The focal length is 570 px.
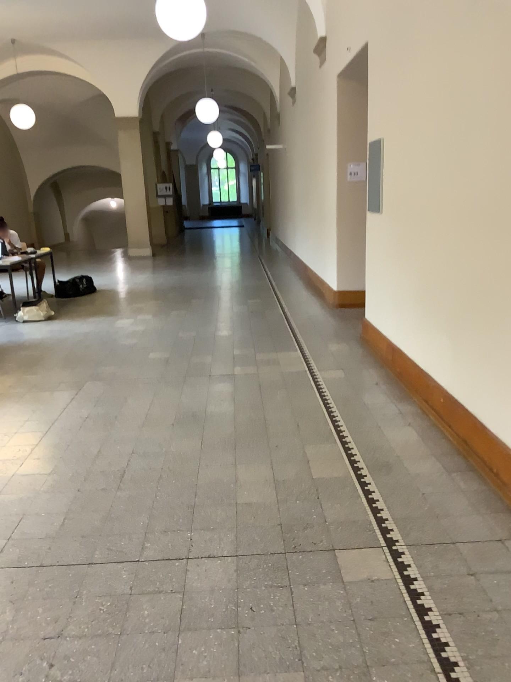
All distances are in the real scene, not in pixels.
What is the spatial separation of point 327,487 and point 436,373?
1.27 m

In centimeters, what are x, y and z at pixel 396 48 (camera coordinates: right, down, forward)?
(103, -207, 411)

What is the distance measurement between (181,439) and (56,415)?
3.32ft

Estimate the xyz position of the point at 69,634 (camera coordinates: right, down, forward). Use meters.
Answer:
(-0.63, 1.03, 1.94)

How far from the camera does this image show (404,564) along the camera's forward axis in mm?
2217

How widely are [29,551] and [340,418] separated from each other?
2.03m

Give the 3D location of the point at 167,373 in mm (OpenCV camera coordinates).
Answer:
(-723, 329, 4730)

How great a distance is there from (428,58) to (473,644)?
3.14 meters

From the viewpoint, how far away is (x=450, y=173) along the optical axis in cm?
322

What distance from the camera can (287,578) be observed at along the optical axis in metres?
2.17

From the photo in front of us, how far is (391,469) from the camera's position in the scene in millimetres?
2994

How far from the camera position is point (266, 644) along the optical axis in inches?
73.4

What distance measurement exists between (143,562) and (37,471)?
3.62ft

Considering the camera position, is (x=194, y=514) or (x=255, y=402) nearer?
(x=194, y=514)

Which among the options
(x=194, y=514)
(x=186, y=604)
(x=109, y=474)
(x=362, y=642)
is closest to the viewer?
(x=362, y=642)

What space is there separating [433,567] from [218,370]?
9.25 feet

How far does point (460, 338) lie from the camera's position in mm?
3229

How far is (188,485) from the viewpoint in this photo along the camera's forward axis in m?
2.92

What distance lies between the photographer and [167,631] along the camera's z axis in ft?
6.35

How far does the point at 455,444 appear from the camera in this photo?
10.5ft

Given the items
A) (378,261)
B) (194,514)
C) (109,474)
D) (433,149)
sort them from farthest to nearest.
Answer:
(378,261)
(433,149)
(109,474)
(194,514)

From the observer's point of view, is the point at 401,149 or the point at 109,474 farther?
the point at 401,149

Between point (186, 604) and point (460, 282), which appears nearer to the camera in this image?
point (186, 604)
